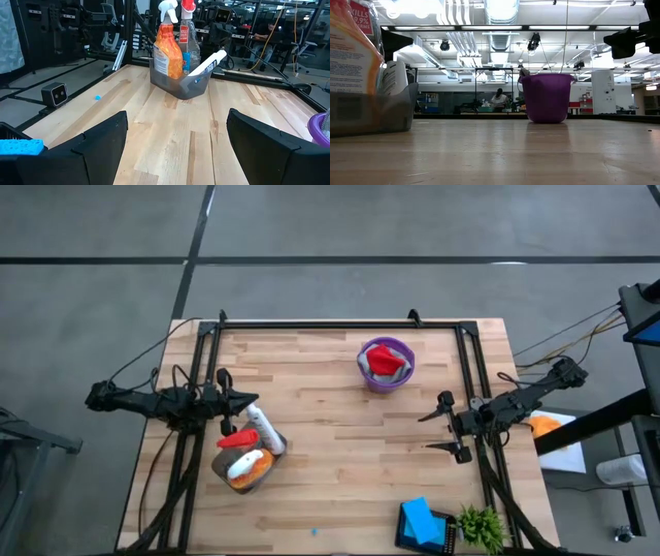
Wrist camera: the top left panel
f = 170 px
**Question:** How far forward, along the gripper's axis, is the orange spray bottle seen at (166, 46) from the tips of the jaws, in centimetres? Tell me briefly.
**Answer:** 40.7cm in the pointing direction.

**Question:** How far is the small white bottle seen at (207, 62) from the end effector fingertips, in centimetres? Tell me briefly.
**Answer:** Approximately 43.9cm.

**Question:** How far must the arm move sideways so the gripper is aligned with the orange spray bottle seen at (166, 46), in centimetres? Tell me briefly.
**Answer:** For the orange spray bottle seen at (166, 46): 0.4cm left.

